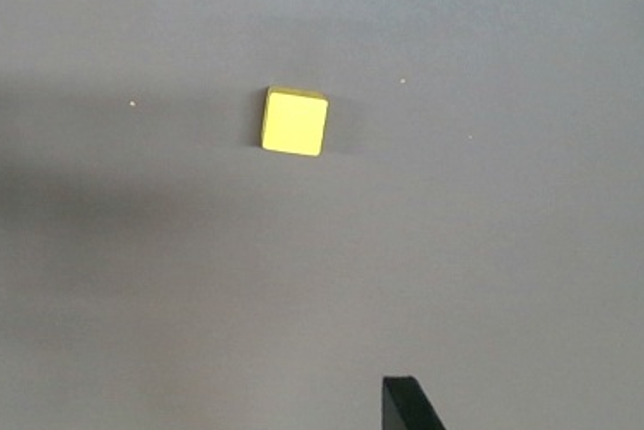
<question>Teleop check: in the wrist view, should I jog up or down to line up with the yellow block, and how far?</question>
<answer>up by 0.030 m</answer>
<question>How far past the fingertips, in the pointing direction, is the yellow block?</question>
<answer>roughly 0.413 m</answer>
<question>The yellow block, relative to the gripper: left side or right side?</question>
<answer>right</answer>
